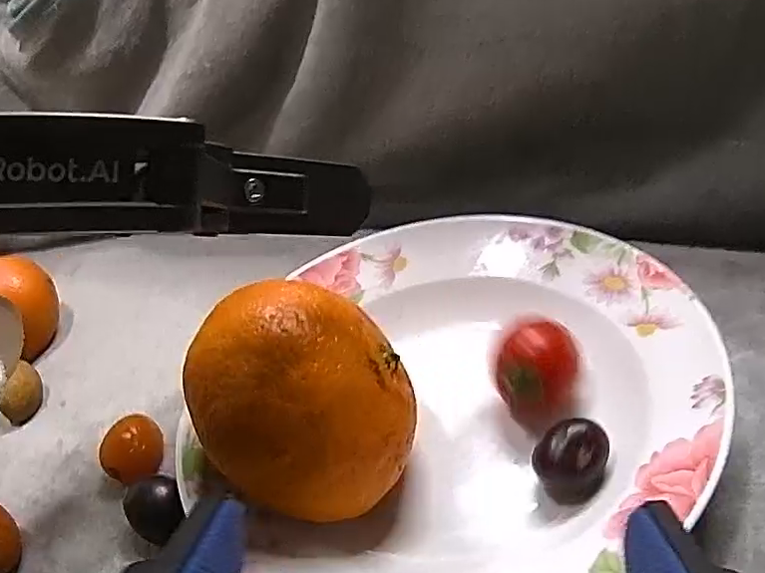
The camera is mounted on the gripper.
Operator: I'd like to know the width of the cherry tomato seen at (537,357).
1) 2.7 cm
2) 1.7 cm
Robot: 1)
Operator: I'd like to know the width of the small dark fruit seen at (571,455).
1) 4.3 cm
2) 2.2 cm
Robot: 2)
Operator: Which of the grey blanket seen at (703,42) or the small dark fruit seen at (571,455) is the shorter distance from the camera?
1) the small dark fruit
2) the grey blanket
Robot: 1)
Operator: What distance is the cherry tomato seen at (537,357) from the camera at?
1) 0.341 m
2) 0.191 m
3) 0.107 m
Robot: 2)
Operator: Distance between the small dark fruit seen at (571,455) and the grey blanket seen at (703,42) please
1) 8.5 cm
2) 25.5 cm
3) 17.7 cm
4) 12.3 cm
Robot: 3)
